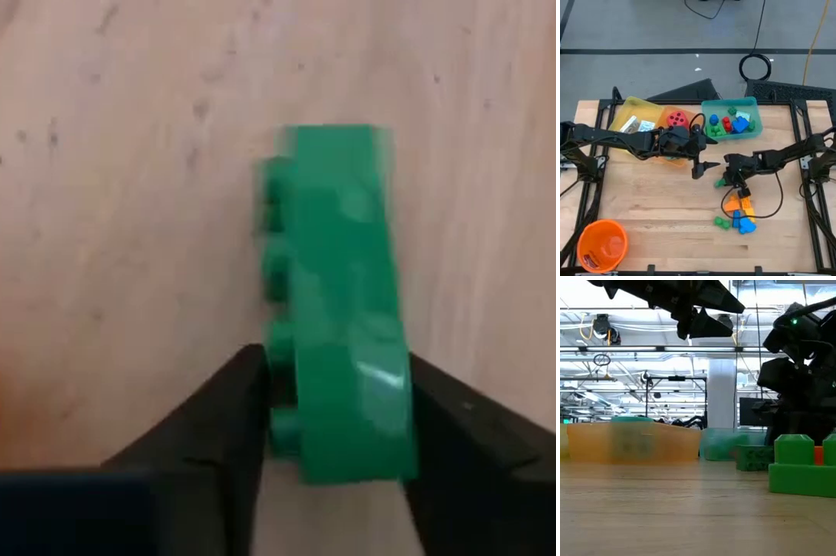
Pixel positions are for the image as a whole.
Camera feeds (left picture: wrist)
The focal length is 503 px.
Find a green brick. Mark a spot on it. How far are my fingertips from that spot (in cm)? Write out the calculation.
Where the fingertips would meet: at (325, 367), depth ≈ 10.9 cm
Green brick: at (339, 294), depth ≈ 8.2 cm
Ahead = object depth − fingertip depth = 8.2 − 10.9 = -2.7 cm
Right of the fingertips ≈ 0.0 cm
Down from the fingertips ≈ -1.6 cm
Straight-line distance = √(ahead² + right² + down²) = √((-2.7)² + 0.0² + (-1.6)²) = 3.1 cm
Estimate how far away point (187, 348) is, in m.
0.110
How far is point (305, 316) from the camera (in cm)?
8.1
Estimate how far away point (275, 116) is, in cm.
12.9
